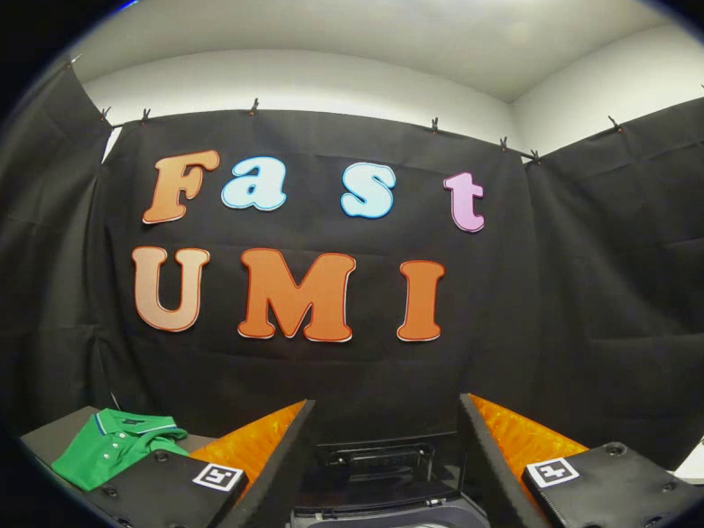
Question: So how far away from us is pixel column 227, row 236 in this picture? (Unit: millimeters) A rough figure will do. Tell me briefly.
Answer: About 966 millimeters.

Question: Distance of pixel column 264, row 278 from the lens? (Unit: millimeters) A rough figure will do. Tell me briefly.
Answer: That's 943 millimeters.

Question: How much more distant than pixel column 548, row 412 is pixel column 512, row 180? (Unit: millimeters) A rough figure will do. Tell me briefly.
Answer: Looks like 378 millimeters.

